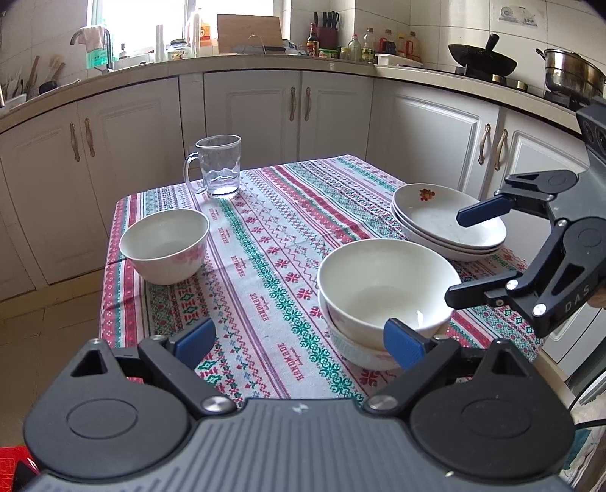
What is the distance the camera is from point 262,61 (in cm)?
81.4

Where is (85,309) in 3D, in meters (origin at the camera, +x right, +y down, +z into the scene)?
(-0.900, 0.229, 0.912)

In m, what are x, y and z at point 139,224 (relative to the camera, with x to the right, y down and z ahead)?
(-0.197, -0.037, 0.305)

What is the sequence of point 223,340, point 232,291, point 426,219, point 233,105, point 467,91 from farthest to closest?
1. point 233,105
2. point 467,91
3. point 426,219
4. point 232,291
5. point 223,340

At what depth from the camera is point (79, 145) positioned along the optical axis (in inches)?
27.07

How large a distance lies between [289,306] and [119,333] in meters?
0.180

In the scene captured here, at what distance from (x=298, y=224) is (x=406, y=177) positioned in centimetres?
89.2

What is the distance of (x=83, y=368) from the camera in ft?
0.216

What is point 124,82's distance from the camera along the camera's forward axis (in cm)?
64.0

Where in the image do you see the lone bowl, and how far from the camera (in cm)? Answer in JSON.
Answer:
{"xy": [165, 246], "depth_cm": 32.9}

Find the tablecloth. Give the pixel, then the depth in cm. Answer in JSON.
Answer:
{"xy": [265, 242], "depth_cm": 36.7}

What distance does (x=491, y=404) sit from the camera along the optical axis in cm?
4.7

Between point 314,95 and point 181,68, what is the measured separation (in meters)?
0.536

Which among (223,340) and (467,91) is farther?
(467,91)

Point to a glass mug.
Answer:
(220, 168)

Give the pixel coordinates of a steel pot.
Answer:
(572,74)

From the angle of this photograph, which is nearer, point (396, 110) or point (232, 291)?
point (232, 291)

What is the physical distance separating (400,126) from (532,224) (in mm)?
664

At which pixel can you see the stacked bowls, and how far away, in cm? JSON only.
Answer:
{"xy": [386, 295], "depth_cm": 24.3}

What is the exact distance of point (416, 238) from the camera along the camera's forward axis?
33.8cm

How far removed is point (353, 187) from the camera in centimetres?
52.3

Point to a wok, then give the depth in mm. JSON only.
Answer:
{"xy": [483, 63], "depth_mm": 720}

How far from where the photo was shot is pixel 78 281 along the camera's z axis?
3.042ft
